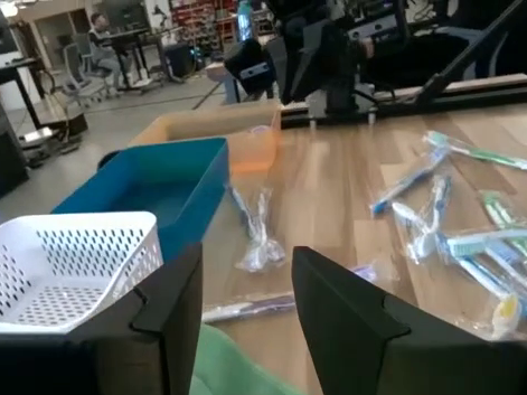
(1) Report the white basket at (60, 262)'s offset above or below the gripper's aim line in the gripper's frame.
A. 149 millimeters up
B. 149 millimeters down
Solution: B
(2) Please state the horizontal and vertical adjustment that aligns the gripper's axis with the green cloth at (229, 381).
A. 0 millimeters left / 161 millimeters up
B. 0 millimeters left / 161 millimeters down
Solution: B
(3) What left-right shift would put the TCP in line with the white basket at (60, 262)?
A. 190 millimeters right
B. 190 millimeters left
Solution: B
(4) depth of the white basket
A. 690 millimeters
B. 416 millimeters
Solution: B
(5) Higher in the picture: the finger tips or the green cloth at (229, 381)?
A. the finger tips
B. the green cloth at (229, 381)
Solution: A
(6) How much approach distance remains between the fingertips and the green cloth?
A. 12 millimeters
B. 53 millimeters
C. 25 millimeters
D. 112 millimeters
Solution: D
